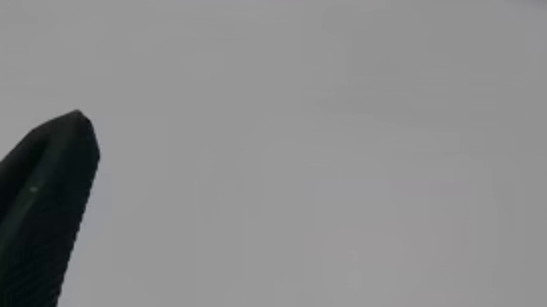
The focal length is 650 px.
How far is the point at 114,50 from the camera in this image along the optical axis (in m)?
0.377

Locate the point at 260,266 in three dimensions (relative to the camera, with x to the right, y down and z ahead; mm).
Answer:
(-5, 47, 272)

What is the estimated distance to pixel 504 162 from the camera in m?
0.330

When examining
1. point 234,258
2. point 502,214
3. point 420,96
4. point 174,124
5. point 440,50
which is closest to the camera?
point 234,258

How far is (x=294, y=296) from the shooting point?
26.2 cm

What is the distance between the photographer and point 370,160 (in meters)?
0.324

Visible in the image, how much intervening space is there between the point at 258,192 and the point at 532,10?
0.262 meters

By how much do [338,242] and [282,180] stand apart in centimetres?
4.4

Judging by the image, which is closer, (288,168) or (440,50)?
(288,168)

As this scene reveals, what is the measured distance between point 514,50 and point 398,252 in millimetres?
193

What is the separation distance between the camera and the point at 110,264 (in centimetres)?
26.8

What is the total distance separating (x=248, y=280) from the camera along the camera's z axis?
0.267 m

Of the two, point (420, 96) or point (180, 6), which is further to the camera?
point (180, 6)

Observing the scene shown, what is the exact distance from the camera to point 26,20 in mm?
393

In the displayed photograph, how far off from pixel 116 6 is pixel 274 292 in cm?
23.1

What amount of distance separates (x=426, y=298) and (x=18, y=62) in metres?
0.251

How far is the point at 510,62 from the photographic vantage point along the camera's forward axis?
0.398 meters

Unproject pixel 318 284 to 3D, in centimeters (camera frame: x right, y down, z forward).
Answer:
(1.9, 5.4, 26.7)

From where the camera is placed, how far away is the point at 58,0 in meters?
0.410

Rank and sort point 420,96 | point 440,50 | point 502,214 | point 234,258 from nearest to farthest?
point 234,258, point 502,214, point 420,96, point 440,50

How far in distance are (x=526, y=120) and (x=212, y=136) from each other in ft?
0.571

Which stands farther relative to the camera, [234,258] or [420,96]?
[420,96]

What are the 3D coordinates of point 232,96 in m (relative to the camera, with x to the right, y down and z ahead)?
(-0.022, -0.031, 0.354)
